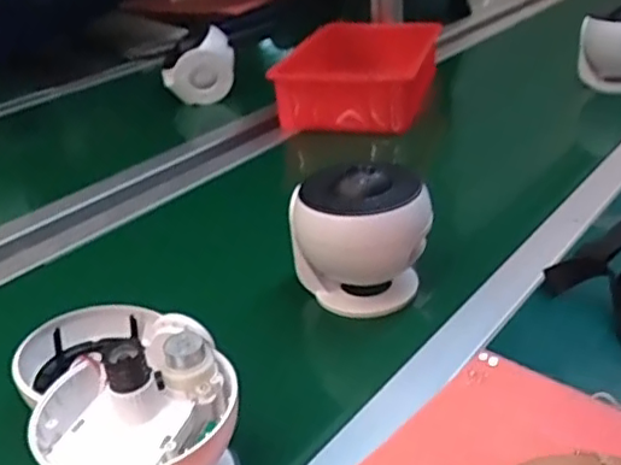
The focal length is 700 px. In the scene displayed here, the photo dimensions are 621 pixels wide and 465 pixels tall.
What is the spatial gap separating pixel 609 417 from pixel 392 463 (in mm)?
149

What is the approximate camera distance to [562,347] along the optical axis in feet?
1.69

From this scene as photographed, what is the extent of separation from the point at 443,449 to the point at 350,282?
0.595ft

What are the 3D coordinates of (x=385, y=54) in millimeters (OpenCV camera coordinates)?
(126, -300, 1169)

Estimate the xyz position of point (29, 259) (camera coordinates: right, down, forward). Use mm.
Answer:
(-295, 29, 749)

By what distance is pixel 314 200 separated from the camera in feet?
1.90

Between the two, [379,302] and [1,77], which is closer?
[379,302]

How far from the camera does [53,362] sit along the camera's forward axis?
1.797ft

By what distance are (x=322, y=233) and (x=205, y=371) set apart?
0.17 meters

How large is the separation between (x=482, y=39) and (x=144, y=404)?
984mm

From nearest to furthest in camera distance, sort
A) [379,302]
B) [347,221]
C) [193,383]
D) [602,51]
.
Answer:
[193,383], [347,221], [379,302], [602,51]

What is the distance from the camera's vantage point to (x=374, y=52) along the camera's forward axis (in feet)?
3.83

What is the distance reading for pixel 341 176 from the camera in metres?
0.59

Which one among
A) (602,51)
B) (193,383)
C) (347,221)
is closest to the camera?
(193,383)

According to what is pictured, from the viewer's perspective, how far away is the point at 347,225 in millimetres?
546

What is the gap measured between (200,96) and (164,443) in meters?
0.86

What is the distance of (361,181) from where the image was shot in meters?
0.58

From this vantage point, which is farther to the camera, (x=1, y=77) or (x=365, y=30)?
(x=1, y=77)

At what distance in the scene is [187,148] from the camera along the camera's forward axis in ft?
3.38

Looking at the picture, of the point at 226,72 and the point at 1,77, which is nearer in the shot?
the point at 226,72

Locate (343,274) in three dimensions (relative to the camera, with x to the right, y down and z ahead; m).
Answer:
(0.028, 0.035, 0.590)

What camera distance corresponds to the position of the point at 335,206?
1.825 feet

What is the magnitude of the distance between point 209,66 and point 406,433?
83.0 cm
